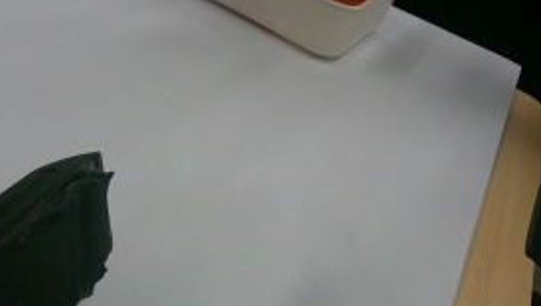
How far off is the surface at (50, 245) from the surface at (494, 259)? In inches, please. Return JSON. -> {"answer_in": 10.6}
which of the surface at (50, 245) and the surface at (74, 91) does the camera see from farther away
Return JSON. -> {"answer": "surface at (74, 91)"}
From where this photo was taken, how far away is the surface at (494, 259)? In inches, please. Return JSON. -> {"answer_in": 10.5}
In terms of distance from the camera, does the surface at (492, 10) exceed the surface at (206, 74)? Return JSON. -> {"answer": true}
